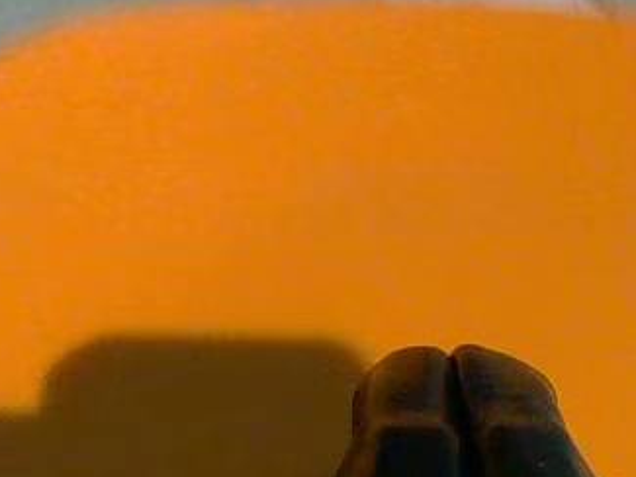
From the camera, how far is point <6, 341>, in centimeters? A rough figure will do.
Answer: 12 centimeters.
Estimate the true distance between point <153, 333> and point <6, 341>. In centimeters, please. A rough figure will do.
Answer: 2 centimeters.
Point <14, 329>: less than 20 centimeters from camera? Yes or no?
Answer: Yes.
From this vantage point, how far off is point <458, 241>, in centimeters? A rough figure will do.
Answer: 13 centimeters.
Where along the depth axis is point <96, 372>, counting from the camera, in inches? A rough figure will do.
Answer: 5 inches.
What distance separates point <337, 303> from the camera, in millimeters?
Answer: 124 millimeters.
